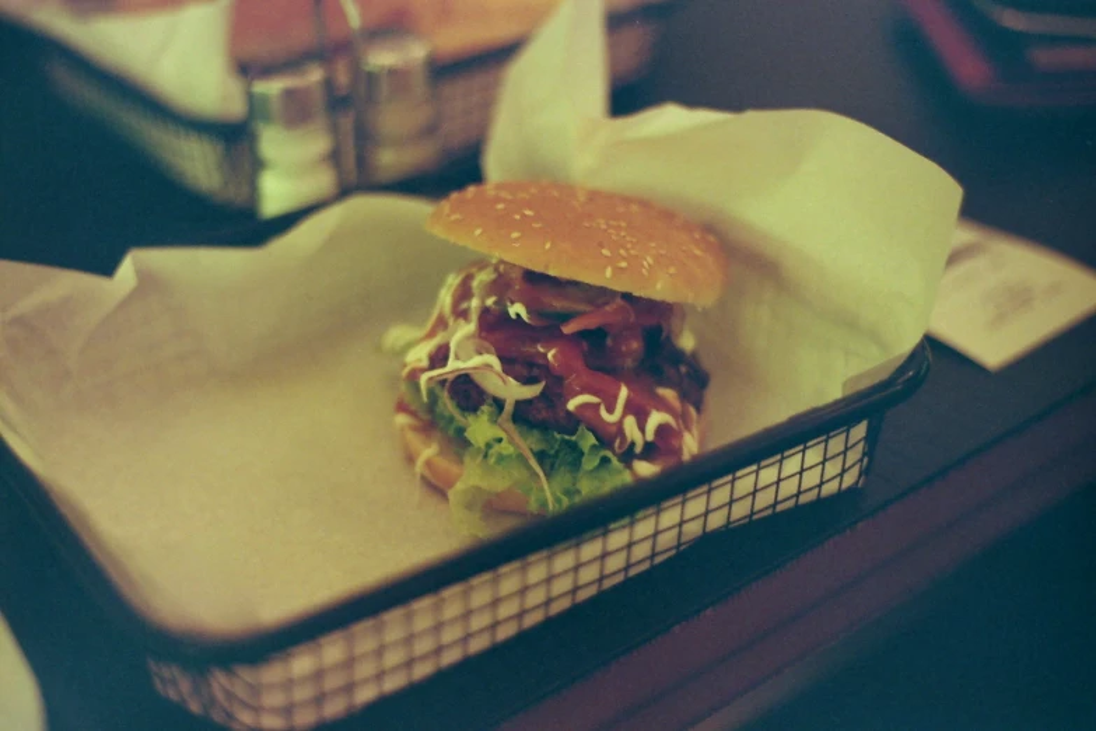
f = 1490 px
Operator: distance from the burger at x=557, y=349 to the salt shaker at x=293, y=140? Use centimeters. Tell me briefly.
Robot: I get 16.2 cm.
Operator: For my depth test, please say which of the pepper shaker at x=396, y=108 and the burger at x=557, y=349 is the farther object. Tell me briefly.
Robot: The more distant is the pepper shaker.
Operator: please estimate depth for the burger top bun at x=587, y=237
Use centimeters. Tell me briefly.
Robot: The depth is 57.7 cm.
